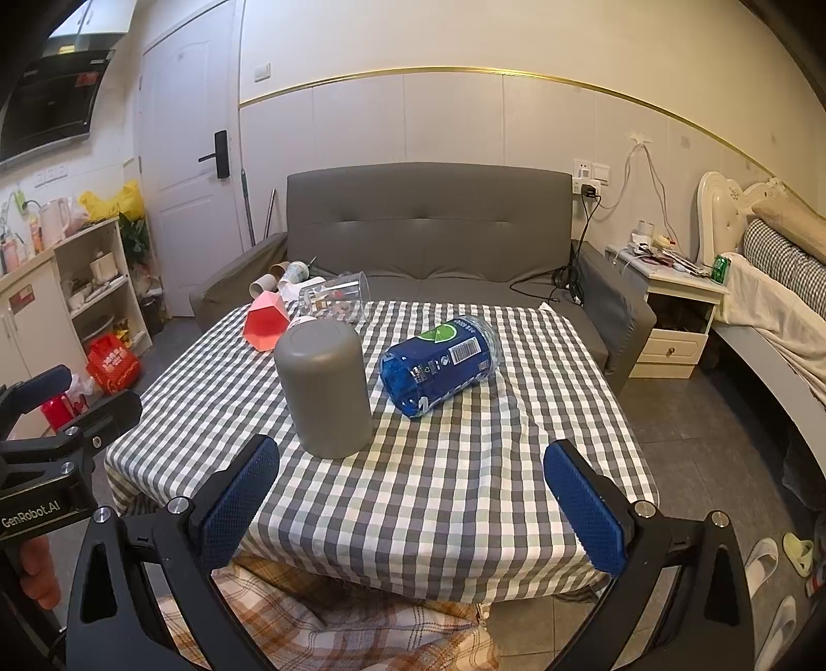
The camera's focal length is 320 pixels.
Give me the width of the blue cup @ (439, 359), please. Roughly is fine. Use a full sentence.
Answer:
The real width of the blue cup @ (439, 359) is roughly 6 cm.
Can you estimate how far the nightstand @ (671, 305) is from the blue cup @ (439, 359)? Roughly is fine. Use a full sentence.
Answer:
Between the blue cup @ (439, 359) and the nightstand @ (671, 305), the distance is 127 cm.
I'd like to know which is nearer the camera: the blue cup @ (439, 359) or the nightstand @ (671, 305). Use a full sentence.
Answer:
The nearer to the camera, of the blue cup @ (439, 359) and the nightstand @ (671, 305), is the blue cup.
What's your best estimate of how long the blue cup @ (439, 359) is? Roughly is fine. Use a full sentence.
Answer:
Taking its longest dimension, the blue cup @ (439, 359) measures about 12 cm.
